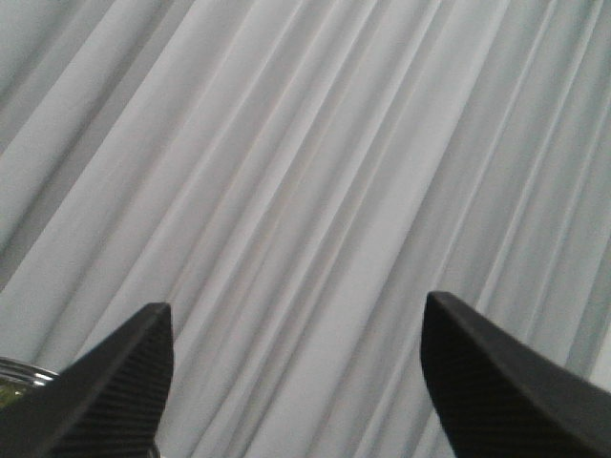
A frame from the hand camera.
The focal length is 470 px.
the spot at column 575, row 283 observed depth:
1055 mm
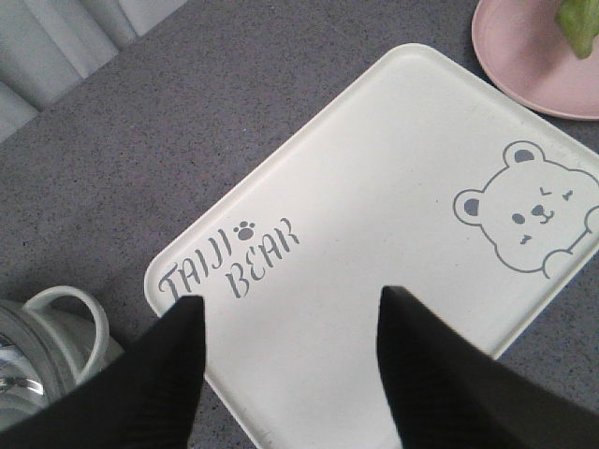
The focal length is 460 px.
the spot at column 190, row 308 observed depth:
104 mm
